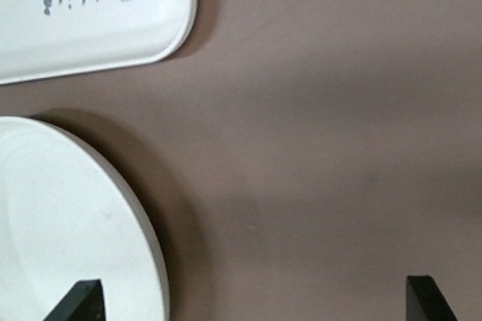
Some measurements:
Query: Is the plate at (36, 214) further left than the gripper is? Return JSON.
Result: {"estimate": true}
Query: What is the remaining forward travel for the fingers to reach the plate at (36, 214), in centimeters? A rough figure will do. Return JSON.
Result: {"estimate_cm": 18}
